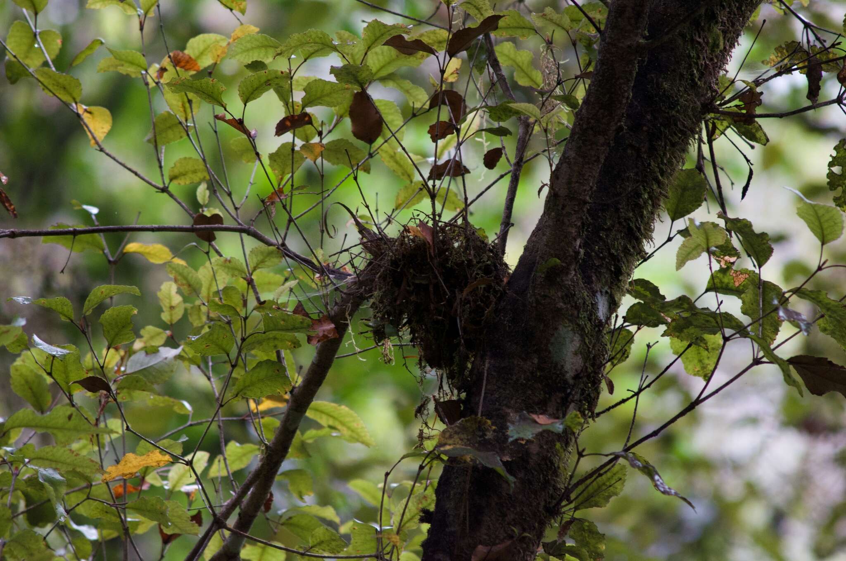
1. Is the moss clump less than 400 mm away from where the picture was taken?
No.
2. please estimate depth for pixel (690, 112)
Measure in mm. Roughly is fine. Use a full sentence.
Along the camera's viewing axis, pixel (690, 112) is 654 mm out.
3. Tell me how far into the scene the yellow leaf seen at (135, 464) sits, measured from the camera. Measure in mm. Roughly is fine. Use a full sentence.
The yellow leaf seen at (135, 464) has a depth from the camera of 648 mm.
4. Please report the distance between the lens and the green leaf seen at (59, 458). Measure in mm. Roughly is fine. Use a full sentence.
Judging by eye, the green leaf seen at (59, 458) is 644 mm from the camera.
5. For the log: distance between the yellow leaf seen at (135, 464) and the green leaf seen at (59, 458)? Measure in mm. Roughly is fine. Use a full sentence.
The vector from the yellow leaf seen at (135, 464) to the green leaf seen at (59, 458) has a length of 53 mm.
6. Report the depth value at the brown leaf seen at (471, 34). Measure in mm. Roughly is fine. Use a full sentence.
Along the camera's viewing axis, the brown leaf seen at (471, 34) is 640 mm out.
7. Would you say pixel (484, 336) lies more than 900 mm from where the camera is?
No.
